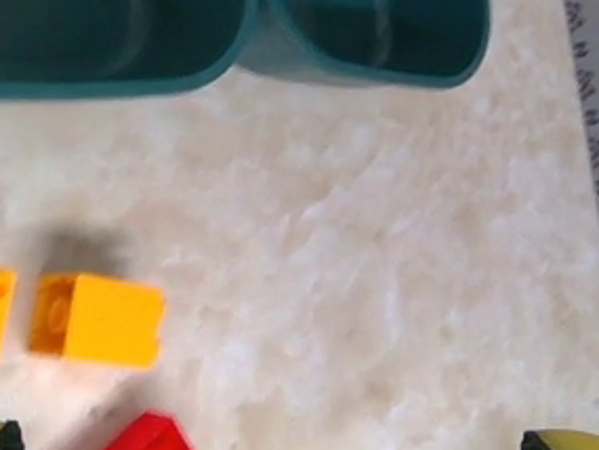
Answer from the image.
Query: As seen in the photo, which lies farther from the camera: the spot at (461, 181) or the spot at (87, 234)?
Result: the spot at (461, 181)
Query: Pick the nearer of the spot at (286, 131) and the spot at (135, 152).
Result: the spot at (135, 152)
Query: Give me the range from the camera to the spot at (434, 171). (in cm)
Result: 50.3 cm
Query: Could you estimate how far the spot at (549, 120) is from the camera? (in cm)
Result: 59.9 cm
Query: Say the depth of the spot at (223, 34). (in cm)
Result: 32.2 cm
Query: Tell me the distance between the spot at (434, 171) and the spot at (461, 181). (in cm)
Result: 2.7 cm
